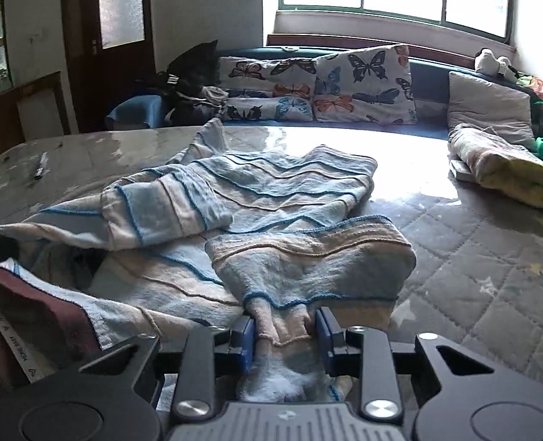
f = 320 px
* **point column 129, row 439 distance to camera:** 0.04 m
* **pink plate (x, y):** no pink plate in view
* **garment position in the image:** column 265, row 205
